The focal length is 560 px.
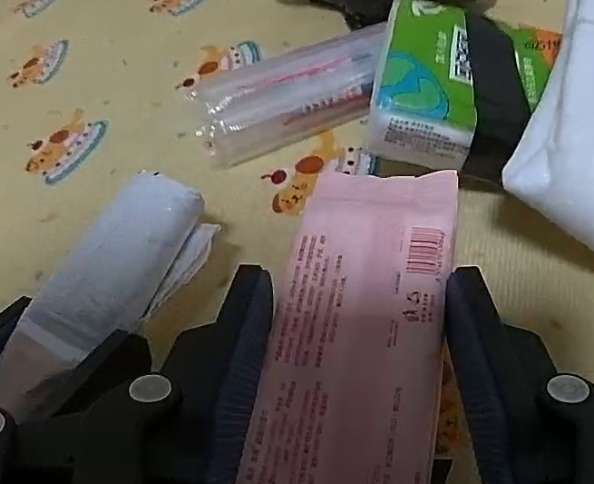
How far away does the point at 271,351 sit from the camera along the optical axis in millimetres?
122

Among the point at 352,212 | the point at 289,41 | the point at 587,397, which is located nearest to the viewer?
the point at 587,397

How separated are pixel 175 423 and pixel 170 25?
23.6 cm

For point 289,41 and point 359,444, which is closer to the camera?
point 359,444

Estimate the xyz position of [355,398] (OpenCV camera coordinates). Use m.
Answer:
(0.011, 0.032, 0.111)

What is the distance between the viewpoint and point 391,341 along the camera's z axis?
0.117 meters

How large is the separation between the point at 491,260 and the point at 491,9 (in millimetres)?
135

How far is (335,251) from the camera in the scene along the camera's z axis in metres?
0.134

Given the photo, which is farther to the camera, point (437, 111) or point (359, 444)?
point (437, 111)

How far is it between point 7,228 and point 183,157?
0.259ft

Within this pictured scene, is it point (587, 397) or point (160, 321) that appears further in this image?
point (160, 321)

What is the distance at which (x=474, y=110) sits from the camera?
14.6 cm

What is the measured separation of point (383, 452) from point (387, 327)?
2.8 cm

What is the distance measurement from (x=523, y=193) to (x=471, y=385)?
0.170ft

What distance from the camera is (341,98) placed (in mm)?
189

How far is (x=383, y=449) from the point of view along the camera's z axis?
10.5 cm

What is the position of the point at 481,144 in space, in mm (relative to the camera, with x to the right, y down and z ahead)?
(51, -26, 148)

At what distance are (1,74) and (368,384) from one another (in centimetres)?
27.4

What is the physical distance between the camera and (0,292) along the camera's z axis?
0.608ft

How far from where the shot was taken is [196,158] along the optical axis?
8.13 inches

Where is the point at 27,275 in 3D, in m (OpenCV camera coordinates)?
(-0.098, 0.015, 0.188)

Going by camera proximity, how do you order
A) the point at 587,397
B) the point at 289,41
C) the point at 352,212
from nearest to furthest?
the point at 587,397 → the point at 352,212 → the point at 289,41

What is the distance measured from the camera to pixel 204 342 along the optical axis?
9.9cm
